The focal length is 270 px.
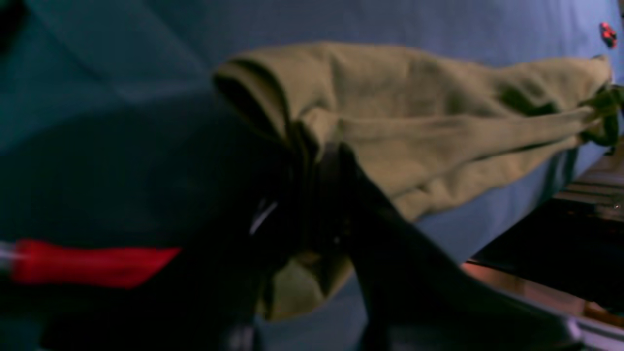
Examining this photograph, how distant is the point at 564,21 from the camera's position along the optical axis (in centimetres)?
31.4

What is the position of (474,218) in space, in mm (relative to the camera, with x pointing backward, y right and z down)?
(-245, 146, 37)

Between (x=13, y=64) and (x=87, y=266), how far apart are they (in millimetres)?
72

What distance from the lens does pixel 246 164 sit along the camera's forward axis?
13.0 centimetres

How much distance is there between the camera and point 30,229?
0.300ft

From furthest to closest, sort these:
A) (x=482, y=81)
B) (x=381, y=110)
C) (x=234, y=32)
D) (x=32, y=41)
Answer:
(x=482, y=81), (x=381, y=110), (x=234, y=32), (x=32, y=41)

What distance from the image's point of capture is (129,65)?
0.10 meters

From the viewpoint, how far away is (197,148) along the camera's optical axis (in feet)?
0.38

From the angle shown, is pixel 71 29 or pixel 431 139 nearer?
pixel 71 29

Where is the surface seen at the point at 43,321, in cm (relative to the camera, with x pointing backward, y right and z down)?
(-9.6, -10.2, 5.3)

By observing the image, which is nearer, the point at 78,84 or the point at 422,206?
the point at 78,84

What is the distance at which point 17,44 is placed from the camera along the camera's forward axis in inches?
3.25

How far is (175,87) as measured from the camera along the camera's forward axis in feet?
0.36

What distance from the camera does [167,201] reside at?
114 millimetres

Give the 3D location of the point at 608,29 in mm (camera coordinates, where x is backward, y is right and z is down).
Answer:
(-418, 474, -242)

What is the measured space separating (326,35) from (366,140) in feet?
0.20

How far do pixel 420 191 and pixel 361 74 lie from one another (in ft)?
0.31

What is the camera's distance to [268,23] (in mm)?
124

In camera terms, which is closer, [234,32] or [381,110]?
[234,32]

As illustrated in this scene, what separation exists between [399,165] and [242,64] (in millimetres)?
110

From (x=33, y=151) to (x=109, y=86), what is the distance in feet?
0.11

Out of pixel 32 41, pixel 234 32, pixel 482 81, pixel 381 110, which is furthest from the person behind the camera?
pixel 482 81

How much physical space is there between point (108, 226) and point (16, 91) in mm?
54
